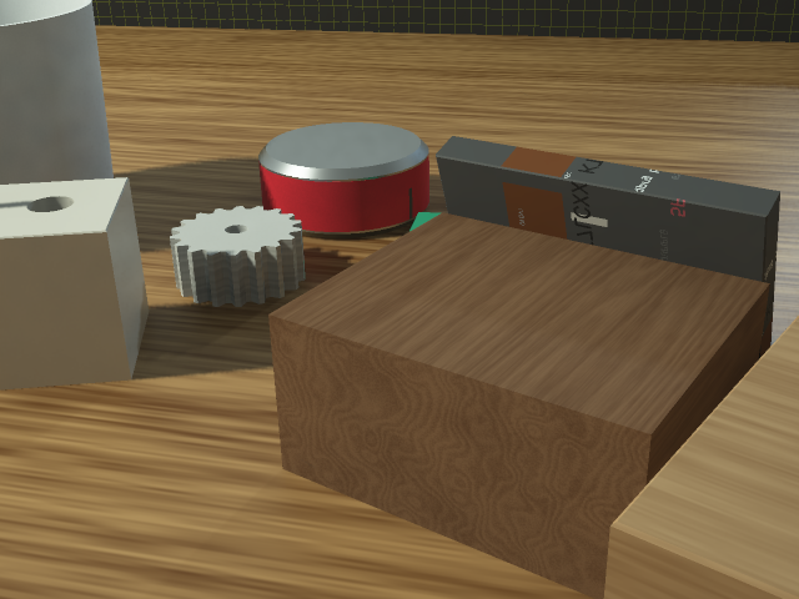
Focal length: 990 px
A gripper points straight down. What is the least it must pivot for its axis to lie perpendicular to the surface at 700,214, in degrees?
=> 72
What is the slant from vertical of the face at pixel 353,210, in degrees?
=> 0
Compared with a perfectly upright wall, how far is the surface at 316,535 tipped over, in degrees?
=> 90
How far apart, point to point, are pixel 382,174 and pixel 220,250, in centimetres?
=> 9.4
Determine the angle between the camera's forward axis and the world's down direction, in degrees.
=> 64
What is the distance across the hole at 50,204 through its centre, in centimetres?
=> 1.6
